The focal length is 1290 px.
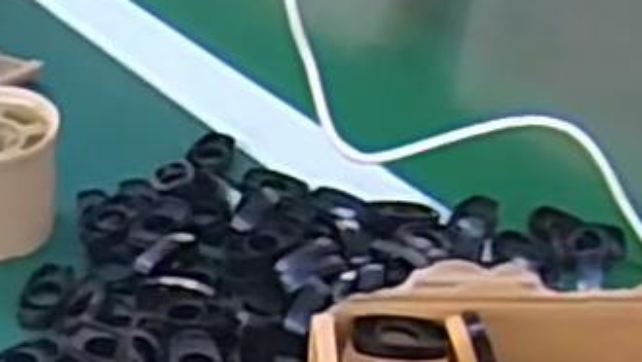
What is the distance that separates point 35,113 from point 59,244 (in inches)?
2.17

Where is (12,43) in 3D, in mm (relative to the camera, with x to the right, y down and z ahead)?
(-175, -78, 722)

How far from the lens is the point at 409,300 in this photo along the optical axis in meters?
0.43

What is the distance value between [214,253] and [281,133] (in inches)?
4.65

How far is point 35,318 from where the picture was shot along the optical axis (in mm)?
492

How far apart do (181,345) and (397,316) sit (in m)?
0.09

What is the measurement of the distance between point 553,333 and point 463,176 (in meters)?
0.73

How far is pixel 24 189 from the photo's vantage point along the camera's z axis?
516 mm

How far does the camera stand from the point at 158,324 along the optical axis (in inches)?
18.78

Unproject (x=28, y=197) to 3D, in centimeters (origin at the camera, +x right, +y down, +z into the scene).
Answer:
(-11.9, 0.7, 51.8)

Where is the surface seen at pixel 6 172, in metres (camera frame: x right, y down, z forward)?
(-0.126, -0.003, 0.510)

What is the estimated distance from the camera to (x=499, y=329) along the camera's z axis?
440 mm

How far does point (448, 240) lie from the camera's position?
1.753ft

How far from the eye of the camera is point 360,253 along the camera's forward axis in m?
0.52

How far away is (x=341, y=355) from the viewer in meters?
0.42

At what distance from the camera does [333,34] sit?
186.2cm

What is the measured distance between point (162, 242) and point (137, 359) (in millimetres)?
73
